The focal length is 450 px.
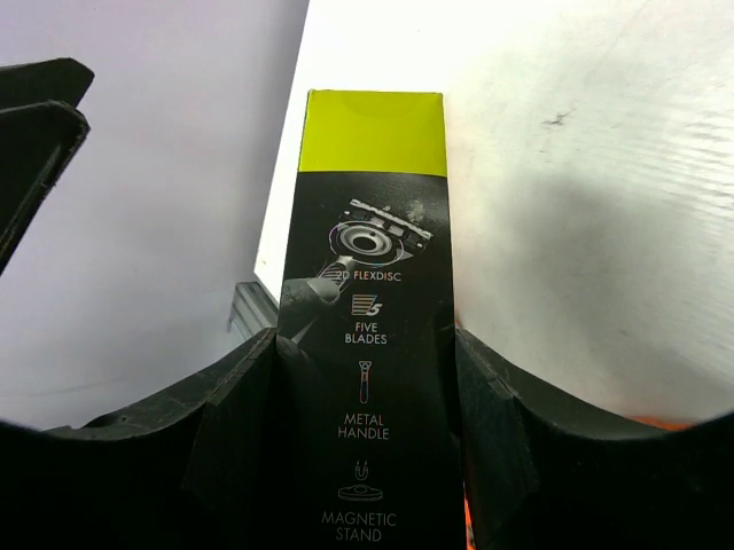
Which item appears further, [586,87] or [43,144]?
[586,87]

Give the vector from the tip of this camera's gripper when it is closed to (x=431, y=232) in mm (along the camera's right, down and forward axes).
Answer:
(25, -32, 0)

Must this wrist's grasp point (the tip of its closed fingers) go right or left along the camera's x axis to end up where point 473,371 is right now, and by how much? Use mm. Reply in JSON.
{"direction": "right", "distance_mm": 28}

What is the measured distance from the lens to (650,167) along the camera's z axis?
23.1 cm

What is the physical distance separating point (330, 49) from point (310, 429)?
0.482 m

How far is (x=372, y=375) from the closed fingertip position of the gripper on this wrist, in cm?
2.5

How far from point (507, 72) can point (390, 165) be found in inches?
7.69

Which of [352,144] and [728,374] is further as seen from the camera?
[728,374]

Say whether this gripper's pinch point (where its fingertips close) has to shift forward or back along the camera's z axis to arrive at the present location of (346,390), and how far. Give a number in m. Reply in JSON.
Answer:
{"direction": "back", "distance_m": 0.024}

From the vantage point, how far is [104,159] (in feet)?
1.801

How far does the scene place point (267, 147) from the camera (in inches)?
25.47

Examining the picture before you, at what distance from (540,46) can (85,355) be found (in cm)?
67.5

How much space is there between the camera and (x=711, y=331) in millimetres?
207

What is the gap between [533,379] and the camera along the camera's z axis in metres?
0.096

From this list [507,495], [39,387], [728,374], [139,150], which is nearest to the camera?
[507,495]

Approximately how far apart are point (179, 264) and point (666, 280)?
1.976 feet

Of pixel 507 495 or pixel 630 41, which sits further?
pixel 630 41

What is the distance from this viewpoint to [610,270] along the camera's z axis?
0.246m

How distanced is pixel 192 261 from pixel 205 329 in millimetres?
123

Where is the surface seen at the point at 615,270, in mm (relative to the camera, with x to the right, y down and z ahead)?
(136, -1, 244)

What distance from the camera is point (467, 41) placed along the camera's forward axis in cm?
33.7

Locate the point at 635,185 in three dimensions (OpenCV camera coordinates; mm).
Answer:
(143, -47, 236)

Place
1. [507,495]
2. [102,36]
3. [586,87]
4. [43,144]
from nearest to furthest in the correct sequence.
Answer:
[507,495] → [43,144] → [586,87] → [102,36]

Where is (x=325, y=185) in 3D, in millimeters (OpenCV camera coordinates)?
(-14, -31, 159)

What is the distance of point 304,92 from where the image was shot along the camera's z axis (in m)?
0.551

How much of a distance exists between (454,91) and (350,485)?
31.1cm

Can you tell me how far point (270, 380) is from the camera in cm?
12.8
